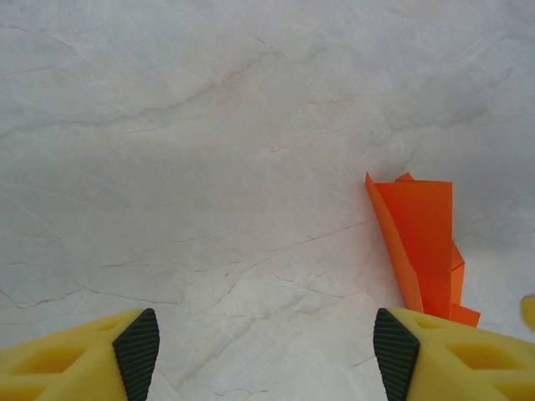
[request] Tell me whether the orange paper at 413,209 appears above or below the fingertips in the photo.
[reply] In the photo, the orange paper at 413,209 is above the fingertips.
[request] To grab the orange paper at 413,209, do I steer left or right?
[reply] For alignment with the orange paper at 413,209, the direction of travel is right.
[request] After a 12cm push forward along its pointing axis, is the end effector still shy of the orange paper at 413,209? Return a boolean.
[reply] true
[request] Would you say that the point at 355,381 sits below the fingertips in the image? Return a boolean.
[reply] True.
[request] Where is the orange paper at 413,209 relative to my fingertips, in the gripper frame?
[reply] In the gripper frame, the offset from the fingertips to the orange paper at 413,209 is 12.1cm right, 4.9cm down and 16.6cm forward.
